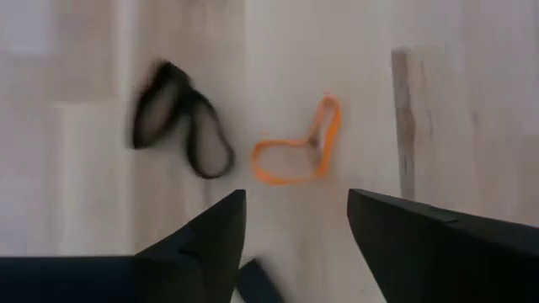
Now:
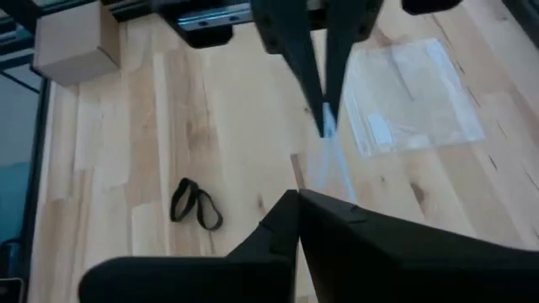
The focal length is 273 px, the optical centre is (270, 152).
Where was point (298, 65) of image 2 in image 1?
moved
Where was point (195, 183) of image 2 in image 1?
[186, 75]
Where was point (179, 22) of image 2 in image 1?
moved
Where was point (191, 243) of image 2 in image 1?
[167, 192]
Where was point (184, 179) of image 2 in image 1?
[164, 65]
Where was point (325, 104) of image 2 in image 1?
moved
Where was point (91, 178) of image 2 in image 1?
out of view
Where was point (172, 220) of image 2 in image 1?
[133, 144]
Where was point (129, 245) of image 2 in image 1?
[52, 174]
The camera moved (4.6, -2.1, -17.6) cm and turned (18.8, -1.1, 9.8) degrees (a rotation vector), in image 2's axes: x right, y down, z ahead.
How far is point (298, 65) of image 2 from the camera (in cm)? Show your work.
Match in image 1: it moved, so can't triangulate
Estimated depth ≈ 14.7 cm
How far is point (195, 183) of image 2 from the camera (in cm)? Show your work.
Match in image 1: (186, 75)
Lens distortion: small
With the camera's turn undone = (186, 75) rotated by (-18.8, 1.1, -9.8) degrees = (190, 181)
Shift in x = 190 − 195 = -5 px, too small to triangulate
Estimated depth ≈ 35.3 cm
